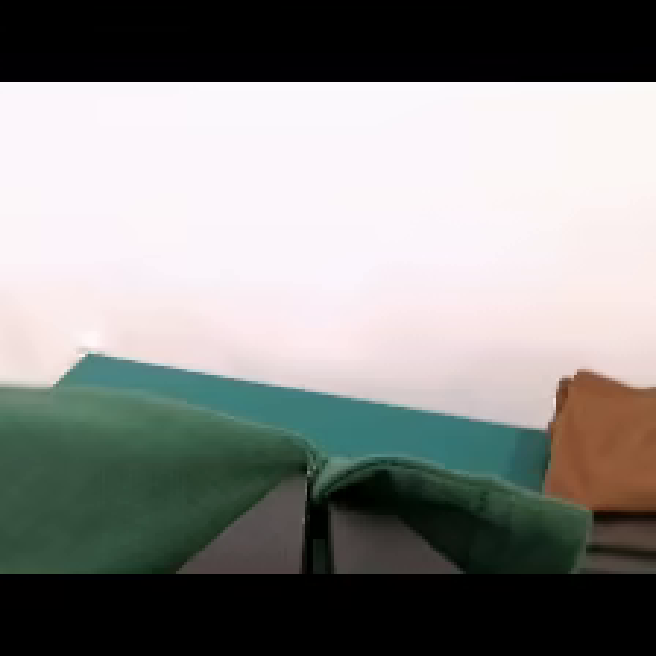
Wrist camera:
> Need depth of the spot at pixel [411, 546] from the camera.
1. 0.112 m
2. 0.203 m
1
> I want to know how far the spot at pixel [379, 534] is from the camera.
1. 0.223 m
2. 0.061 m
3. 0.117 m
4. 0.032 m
3
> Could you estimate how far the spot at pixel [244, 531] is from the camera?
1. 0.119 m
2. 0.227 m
1
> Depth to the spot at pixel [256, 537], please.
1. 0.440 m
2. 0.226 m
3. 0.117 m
3
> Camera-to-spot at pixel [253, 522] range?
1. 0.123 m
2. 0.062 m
1
